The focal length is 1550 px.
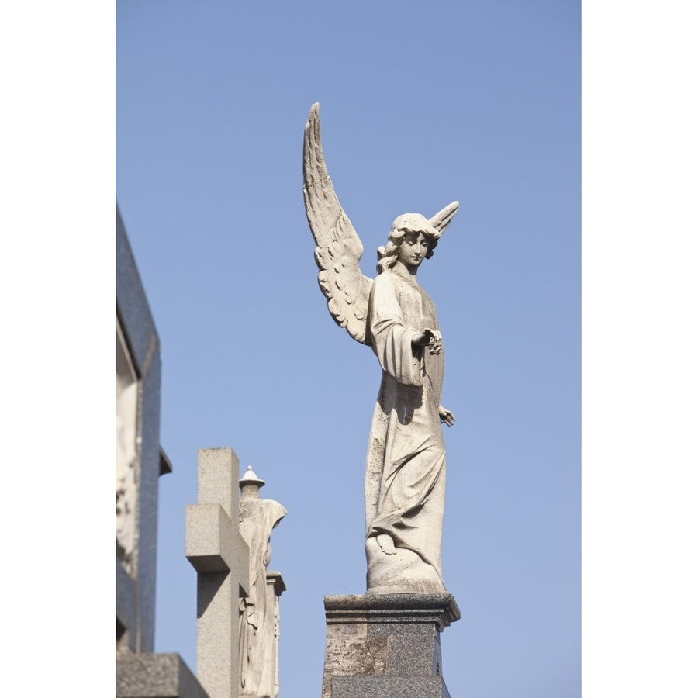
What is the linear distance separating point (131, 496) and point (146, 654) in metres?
0.38

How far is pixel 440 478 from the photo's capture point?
10.2 metres

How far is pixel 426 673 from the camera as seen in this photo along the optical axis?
9312mm

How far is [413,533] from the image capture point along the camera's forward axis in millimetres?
9945

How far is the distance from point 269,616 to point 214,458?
463 centimetres

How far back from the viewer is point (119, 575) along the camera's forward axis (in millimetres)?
3627

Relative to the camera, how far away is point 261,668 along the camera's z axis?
34.9 ft

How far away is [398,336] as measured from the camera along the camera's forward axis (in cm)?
994

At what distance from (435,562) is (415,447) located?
0.75 metres

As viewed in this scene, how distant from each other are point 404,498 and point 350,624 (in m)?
0.92

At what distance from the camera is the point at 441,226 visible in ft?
35.4

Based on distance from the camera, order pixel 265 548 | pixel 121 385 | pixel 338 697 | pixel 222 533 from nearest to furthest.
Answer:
pixel 121 385 → pixel 222 533 → pixel 338 697 → pixel 265 548

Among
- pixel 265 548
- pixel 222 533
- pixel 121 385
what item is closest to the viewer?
pixel 121 385

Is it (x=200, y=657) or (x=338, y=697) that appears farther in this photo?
(x=338, y=697)

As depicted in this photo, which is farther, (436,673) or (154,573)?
(436,673)

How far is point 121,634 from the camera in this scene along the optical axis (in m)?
3.66

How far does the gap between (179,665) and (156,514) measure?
0.54 metres

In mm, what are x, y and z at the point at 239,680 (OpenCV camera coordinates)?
(-533, 1611, 7508)

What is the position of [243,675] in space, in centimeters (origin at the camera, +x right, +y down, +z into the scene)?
(-60, 185, 874)

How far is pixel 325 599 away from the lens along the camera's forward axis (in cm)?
968

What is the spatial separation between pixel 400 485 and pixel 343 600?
876mm

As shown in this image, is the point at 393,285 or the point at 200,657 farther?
the point at 393,285

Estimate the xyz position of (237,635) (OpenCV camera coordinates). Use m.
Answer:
(-0.50, 1.29, 6.93)
